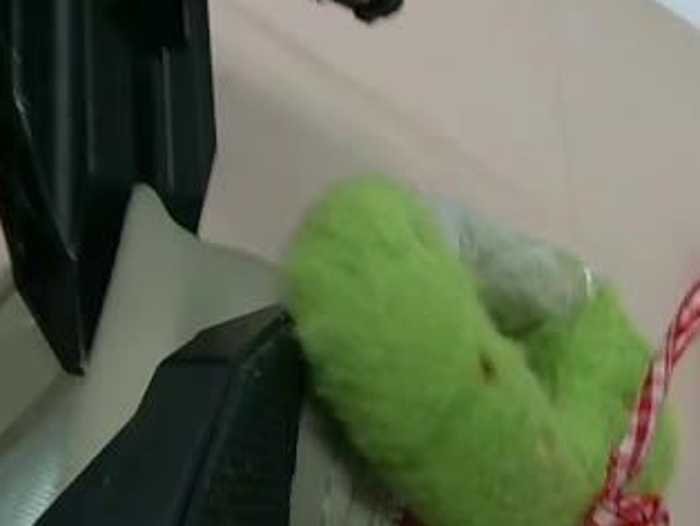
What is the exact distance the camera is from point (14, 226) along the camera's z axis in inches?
4.91

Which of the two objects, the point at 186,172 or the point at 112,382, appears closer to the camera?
the point at 112,382

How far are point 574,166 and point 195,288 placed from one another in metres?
0.411

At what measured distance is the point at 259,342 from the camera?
8.5 centimetres

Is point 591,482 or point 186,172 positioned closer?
point 591,482

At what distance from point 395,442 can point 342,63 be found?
0.351 metres

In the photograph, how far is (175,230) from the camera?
0.117m

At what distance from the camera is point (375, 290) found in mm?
96

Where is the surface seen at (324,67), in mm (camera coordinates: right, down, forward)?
(-11, -92, 416)

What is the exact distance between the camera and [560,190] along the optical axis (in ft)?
1.528

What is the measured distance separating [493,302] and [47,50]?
0.070 metres

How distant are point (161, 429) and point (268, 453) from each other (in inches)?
0.52

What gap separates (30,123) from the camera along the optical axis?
121 mm

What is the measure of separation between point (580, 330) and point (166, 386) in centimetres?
6.1

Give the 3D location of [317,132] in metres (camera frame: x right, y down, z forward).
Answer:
(-0.013, -0.057, 0.387)

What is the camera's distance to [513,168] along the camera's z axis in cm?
45.5

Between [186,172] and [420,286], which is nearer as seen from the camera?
[420,286]

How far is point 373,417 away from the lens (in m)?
0.094

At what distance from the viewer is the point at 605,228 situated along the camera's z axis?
1.534 feet

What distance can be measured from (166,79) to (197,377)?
0.074 metres

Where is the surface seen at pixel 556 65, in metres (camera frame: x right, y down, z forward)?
(0.132, -0.126, 0.548)
